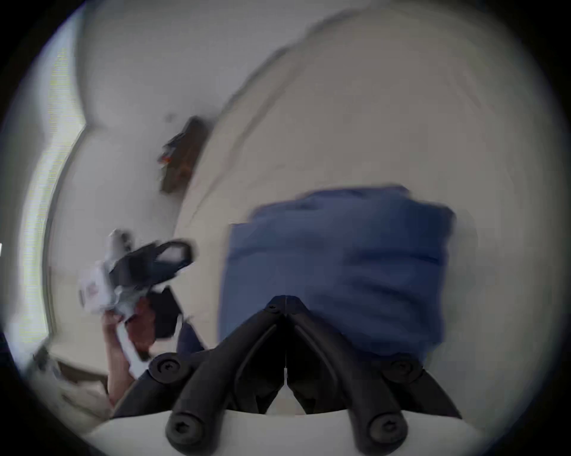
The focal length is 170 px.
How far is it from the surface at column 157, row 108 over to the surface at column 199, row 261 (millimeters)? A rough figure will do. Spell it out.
One thousand eight hundred seventy millimetres.
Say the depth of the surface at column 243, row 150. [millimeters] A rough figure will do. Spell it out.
Four hundred fourteen millimetres.
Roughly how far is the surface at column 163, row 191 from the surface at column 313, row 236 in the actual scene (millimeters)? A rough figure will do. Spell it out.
Two thousand four hundred fifty millimetres.
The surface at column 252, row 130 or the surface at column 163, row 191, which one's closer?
The surface at column 252, row 130.
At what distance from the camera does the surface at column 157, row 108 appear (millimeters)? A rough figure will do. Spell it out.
One thousand one hundred twenty-nine millimetres.
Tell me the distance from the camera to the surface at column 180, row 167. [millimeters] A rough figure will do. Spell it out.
One thousand two hundred ninety-four millimetres.
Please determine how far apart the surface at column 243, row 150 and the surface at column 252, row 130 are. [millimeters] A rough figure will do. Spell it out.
Sixty-five millimetres.
